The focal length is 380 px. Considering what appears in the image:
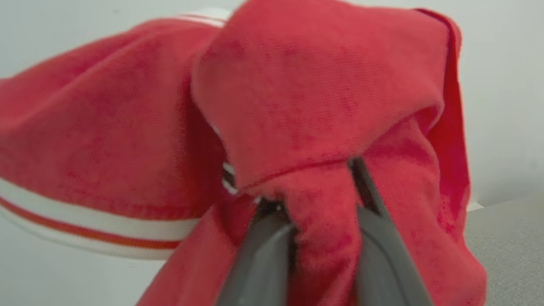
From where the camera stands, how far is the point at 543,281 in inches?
19.84

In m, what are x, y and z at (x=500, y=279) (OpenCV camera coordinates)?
(0.326, 0.182, 0.511)

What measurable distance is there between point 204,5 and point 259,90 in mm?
504

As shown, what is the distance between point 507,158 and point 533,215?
1.578 ft

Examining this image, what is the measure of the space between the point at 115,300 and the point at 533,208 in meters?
0.79

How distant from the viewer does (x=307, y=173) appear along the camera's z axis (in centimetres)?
7.9

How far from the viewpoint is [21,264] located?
0.58 metres

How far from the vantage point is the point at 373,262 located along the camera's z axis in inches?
2.70

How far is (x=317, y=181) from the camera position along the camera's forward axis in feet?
0.25

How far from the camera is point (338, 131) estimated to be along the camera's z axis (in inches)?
3.22

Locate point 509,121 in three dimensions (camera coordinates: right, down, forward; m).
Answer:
(0.672, -0.087, 0.990)

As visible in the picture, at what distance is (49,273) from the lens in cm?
61.0

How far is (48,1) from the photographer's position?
18.10 inches

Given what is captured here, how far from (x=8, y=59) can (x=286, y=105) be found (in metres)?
0.51

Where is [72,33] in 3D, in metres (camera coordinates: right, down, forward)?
(-0.250, -0.151, 0.485)

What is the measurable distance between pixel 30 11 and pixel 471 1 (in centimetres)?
78.6

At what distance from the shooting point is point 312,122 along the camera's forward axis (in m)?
0.08
